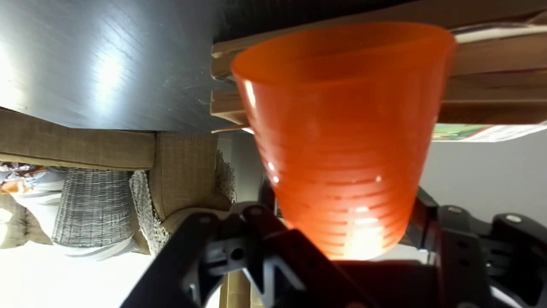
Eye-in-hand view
Input: What's the length of the vector from the spot at (503, 114) to the orange cup at (346, 128) (mm)? Answer in JSON.
Output: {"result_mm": 103}
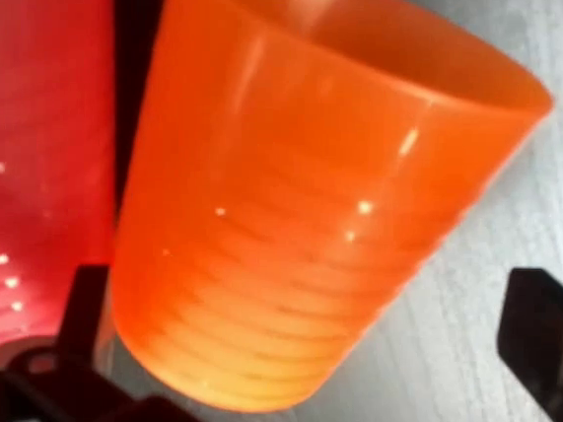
Input: What's the length of the vector from the orange cup at (291, 187) to the spot at (360, 357) (mm)? Answer in JSON.
Output: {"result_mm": 108}
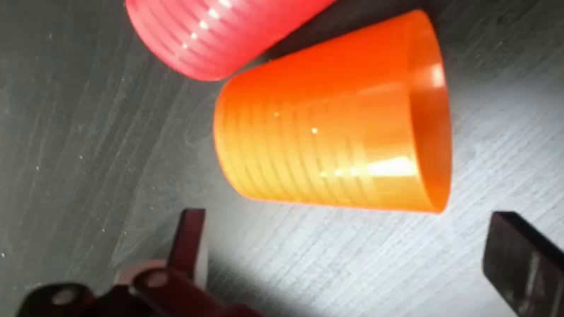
Input: What's the length of the vector from the spot at (358, 59) to the orange cup at (324, 129) (mm)? Answer in JSON.
Output: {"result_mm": 26}
